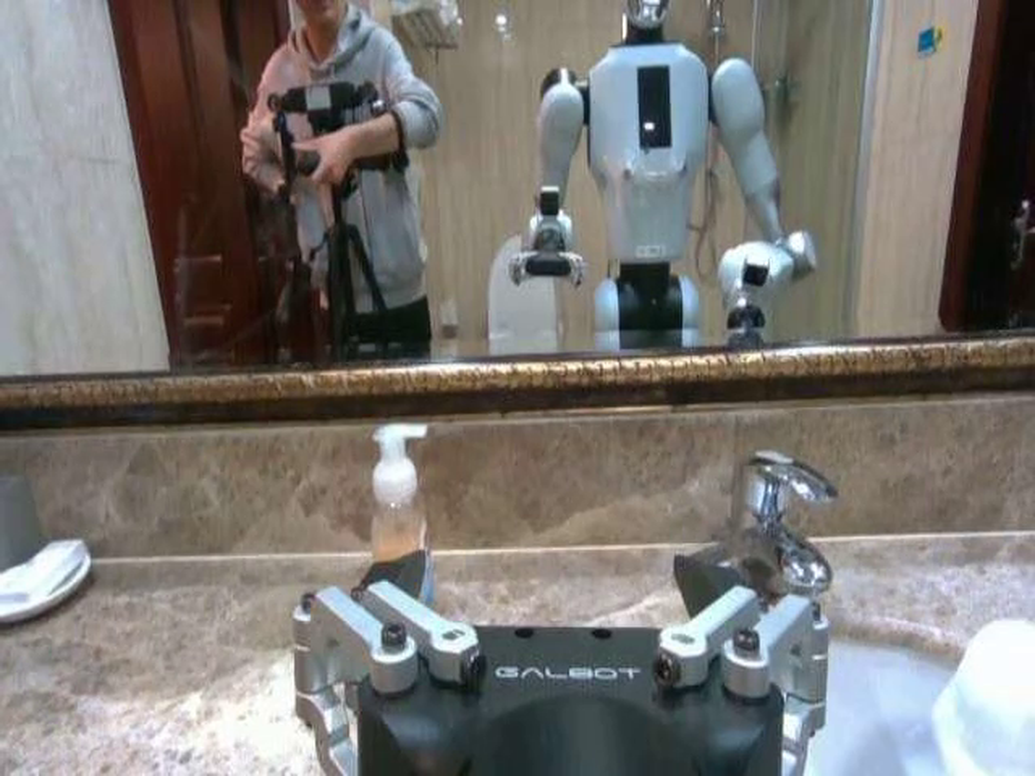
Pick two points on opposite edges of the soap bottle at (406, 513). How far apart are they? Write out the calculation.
Actual size: about 4.5 cm
Endpoints: (375, 515), (425, 513)
Apparent size = sqrt((425 - 375)^2 + (515 - 513)^2) = 50 px
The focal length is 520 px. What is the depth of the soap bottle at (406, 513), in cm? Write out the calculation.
Distance = focal length * actual size / apparent size = 520 * 4.5 / 50 = 46.8 cm
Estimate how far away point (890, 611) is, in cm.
48.0
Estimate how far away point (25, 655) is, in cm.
48.8
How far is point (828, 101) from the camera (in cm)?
219.3
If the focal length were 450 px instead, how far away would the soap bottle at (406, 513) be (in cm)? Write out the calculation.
Distance = focal length * actual size / apparent size = 450 * 4.5 / 50 = 40.5 cm
